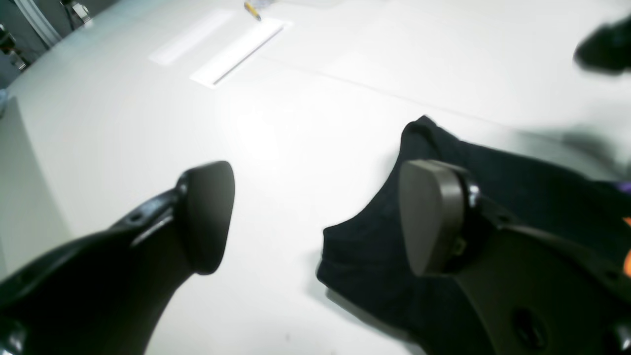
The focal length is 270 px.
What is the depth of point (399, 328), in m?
0.210
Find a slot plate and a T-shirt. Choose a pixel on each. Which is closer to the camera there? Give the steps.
Slot plate: at (239, 49), depth: about 56.1 cm
T-shirt: at (374, 246), depth: about 24.6 cm
Depths: 24.6 < 56.1
Answer: T-shirt
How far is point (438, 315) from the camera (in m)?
0.205
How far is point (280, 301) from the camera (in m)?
0.257
